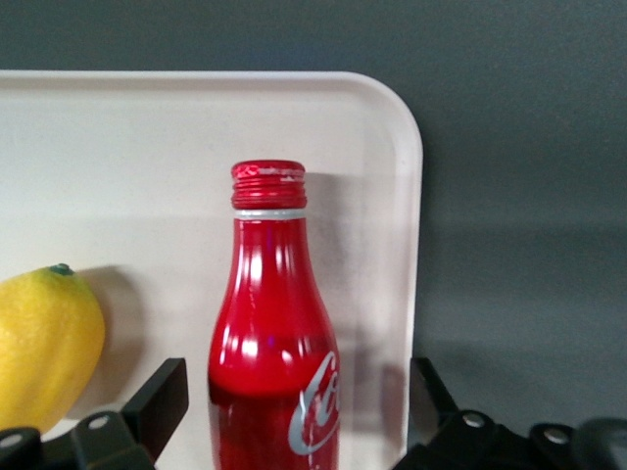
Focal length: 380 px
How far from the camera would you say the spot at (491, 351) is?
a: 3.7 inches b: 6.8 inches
b: 6.8 inches

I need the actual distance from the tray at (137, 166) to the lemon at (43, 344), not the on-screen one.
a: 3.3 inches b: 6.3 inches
a: 3.3 inches

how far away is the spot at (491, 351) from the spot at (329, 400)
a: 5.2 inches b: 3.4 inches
b: 3.4 inches

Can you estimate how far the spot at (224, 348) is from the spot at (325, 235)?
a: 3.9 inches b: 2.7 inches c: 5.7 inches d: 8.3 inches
b: 2.7 inches

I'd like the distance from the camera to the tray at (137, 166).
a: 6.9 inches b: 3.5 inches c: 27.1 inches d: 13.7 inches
a: 6.9 inches

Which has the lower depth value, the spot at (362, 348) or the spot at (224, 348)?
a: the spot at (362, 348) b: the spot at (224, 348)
b: the spot at (224, 348)

